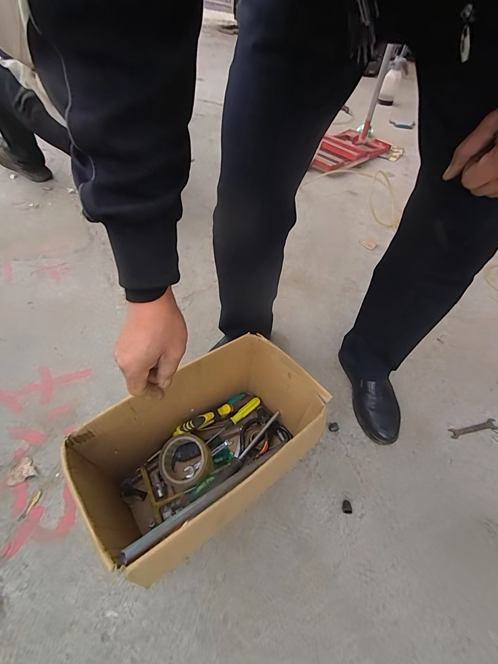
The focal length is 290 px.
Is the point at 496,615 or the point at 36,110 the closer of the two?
the point at 496,615

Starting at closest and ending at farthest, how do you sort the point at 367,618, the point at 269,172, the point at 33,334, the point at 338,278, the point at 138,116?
1. the point at 138,116
2. the point at 269,172
3. the point at 367,618
4. the point at 33,334
5. the point at 338,278

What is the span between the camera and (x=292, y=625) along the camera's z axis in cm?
48.3

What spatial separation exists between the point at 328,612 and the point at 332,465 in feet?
0.781

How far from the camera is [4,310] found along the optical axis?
2.798 feet

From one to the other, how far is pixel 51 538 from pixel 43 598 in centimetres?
8.4

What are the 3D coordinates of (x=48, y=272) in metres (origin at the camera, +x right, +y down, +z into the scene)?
(-0.663, -0.198, 0.950)

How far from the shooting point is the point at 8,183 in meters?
1.239

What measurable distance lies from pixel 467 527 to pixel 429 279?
51.4 cm

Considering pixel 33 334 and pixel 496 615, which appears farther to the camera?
pixel 33 334

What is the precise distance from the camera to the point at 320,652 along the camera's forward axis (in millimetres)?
464

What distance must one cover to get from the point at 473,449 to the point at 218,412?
59.8 cm

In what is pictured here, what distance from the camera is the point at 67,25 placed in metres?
0.199

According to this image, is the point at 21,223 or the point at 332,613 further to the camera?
the point at 21,223

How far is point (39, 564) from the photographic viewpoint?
50.8 cm

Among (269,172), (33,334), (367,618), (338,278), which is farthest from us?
(338,278)

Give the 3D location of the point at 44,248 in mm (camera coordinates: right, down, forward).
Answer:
(-719, -294, 1009)

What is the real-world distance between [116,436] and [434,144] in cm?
66.6

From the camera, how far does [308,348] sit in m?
0.816

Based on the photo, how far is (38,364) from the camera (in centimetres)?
75.7

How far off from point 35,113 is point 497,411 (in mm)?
1482

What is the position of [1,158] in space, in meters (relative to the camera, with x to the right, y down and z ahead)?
(-1.054, -0.739, 1.221)

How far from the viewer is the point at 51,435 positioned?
0.646m
